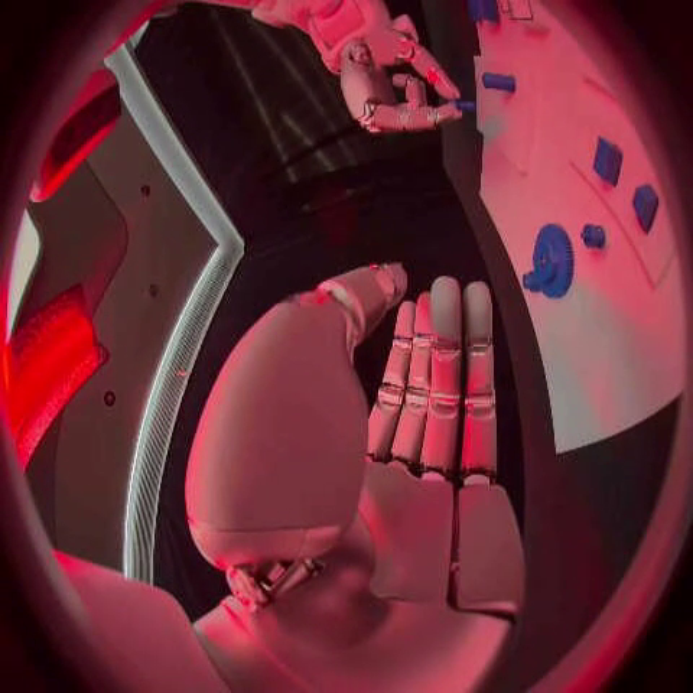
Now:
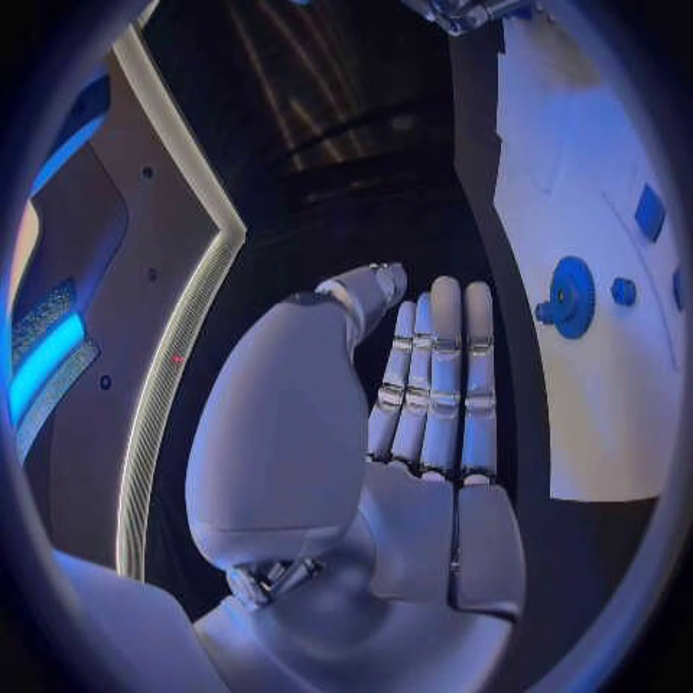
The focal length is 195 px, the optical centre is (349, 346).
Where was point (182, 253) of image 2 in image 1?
[182, 269]
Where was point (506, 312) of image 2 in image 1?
[498, 294]
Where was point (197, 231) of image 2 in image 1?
[196, 247]
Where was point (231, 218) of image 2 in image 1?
[229, 233]
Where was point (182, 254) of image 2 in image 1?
[182, 270]
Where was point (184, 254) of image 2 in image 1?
[183, 270]
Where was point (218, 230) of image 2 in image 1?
[217, 244]
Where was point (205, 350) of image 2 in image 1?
[208, 363]
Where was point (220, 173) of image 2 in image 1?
[216, 190]
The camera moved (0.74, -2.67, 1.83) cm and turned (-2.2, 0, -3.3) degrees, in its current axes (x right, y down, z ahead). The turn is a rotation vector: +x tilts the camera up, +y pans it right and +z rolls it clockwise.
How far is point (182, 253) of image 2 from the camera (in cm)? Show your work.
Match in image 1: (182, 269)
Lens distortion: too large to triangulate
Estimated depth ≈ 105.5 cm
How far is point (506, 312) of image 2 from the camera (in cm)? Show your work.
Match in image 1: (498, 294)
Lens distortion: too large to triangulate
Estimated depth ≈ 30.4 cm
